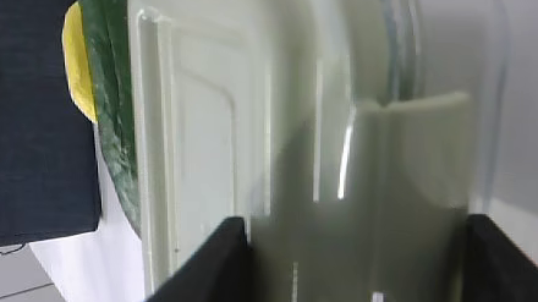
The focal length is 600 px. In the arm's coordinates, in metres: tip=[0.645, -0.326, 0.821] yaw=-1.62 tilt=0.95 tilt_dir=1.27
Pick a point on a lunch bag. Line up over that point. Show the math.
Lunch bag: pixel (21, 80)
Going straight down, the gripper lands at: (353, 257)
Gap right in the picture: about -0.373 m
Gap up in the picture: about -0.006 m (as if seen from straight overhead; perspective puts the point's pixel above the landing spot)
Picture right, in the arm's axes = (cos(yaw), sin(yaw)) = (cos(-1.62), sin(-1.62)) = (-0.049, -0.999)
Picture up, in the arm's axes = (-sin(yaw), cos(yaw)) = (0.999, -0.049)
Move = gap right * picture right + gap up * picture up = -0.373 * (-0.049, -0.999) + (-0.006) * (0.999, -0.049) = (0.012, 0.373) m
Target = tip + move = (0.645, -0.326) + (0.012, 0.373) = (0.657, 0.047) m
Length of the move = sqrt(0.012^2 + 0.373^2) = 0.373 m
Lined up before moving (within 0.02 m)? 0.373 >= 0.02, so no
